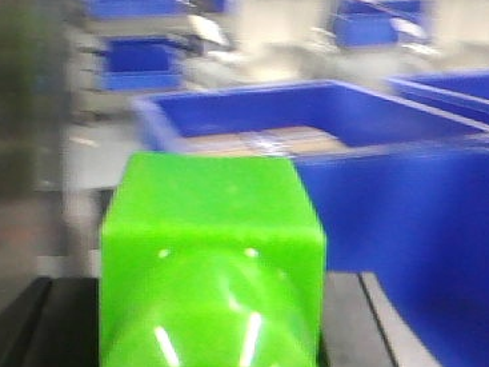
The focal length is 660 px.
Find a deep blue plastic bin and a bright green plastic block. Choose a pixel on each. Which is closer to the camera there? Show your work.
Deep blue plastic bin: at (488, 282), depth ≈ 64.3 cm
Bright green plastic block: at (208, 242), depth ≈ 9.4 cm
Comparison: 9.4 < 64.3
Closer to the camera: bright green plastic block
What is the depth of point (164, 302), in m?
0.085
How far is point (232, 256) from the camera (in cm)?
9.3
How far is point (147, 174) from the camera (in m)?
0.115
